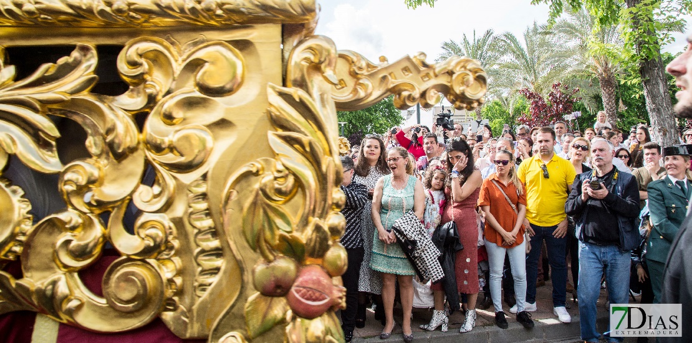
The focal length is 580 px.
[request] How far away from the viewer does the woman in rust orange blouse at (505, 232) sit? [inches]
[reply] The woman in rust orange blouse at (505, 232) sits about 189.8in away.
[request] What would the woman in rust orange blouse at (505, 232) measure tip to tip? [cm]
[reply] I'd say 146.8cm.
